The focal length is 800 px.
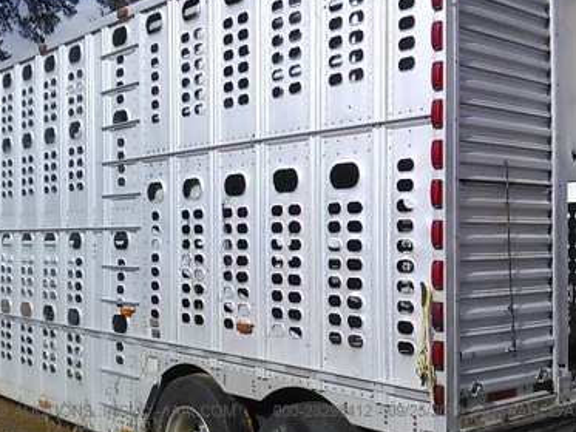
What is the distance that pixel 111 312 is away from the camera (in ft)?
21.3

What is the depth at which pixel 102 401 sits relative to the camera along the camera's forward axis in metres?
6.65

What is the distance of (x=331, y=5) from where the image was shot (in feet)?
15.2

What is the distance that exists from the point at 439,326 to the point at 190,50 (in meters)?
2.83

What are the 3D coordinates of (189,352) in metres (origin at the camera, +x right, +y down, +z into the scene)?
(-0.70, 0.97, 5.61)

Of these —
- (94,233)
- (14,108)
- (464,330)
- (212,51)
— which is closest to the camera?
(464,330)

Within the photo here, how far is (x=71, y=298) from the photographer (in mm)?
7072

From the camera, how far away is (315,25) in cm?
472

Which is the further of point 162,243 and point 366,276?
point 162,243

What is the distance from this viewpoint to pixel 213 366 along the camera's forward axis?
5.39 metres

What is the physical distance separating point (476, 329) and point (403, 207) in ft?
2.41

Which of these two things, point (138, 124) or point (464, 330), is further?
point (138, 124)

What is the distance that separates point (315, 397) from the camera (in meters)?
4.71

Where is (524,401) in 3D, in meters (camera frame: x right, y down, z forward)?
(1.28, 1.01, 4.38)

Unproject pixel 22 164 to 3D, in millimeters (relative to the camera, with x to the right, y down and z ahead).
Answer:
(-2642, -514, 7874)

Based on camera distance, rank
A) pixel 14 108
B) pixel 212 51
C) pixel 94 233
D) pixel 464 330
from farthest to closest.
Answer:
1. pixel 14 108
2. pixel 94 233
3. pixel 212 51
4. pixel 464 330

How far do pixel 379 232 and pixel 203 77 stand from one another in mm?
1967

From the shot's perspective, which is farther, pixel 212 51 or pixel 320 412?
pixel 212 51

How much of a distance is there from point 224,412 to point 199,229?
4.13ft

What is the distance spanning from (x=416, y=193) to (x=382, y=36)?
2.94 ft

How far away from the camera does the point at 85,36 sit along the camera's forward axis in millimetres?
6836

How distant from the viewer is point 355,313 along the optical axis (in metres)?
4.37

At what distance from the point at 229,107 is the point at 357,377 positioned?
2.02 metres
